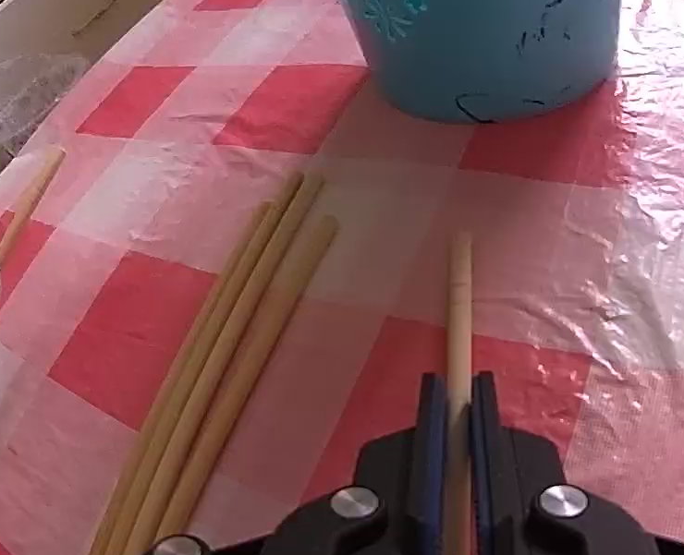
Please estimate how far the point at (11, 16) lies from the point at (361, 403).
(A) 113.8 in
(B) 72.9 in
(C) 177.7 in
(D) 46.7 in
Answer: D
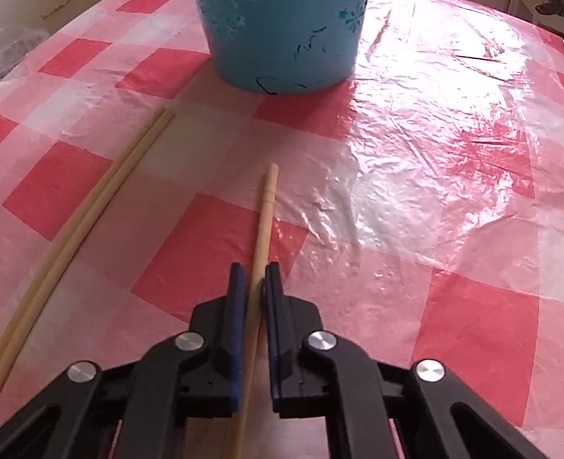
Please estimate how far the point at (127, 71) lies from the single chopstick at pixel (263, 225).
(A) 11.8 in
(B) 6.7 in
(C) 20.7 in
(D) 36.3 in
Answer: B
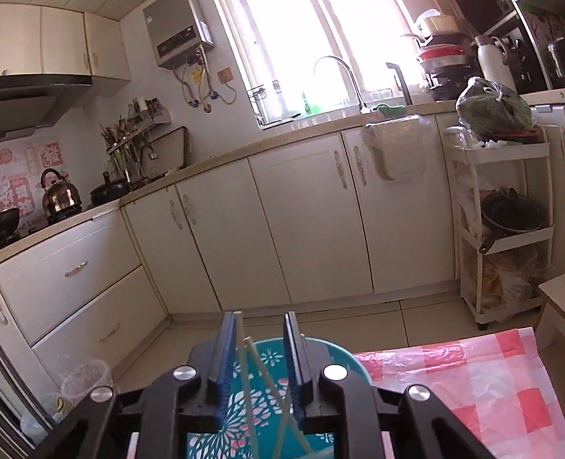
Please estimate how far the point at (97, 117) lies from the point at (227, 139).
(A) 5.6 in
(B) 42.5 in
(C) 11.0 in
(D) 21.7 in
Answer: B
